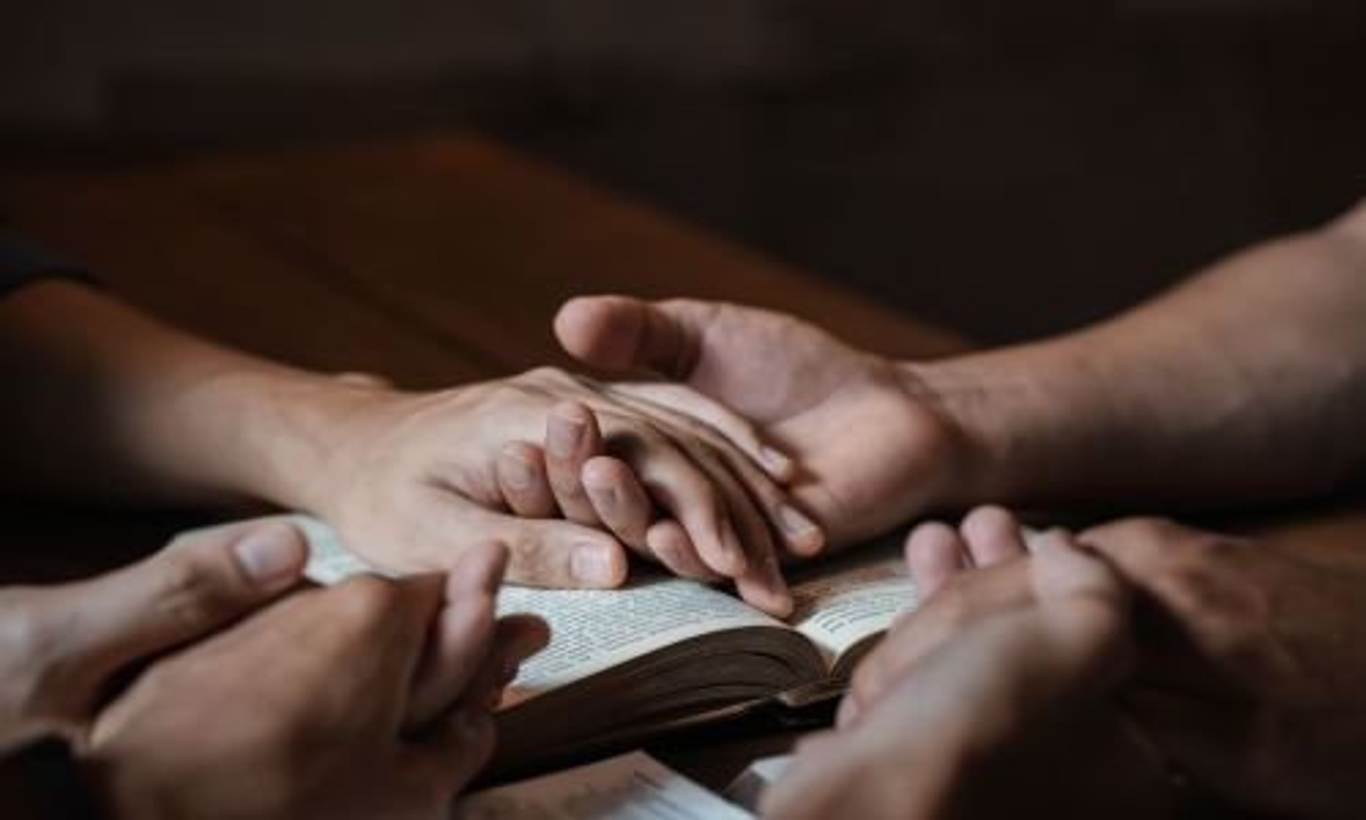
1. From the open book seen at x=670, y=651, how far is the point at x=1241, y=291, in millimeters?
405 mm
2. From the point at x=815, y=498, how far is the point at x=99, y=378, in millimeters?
355 mm
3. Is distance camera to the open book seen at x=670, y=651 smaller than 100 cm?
yes
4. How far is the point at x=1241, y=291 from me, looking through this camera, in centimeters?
89.8 cm
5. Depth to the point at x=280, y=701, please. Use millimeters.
517 mm
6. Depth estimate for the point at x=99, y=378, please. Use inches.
34.6 in
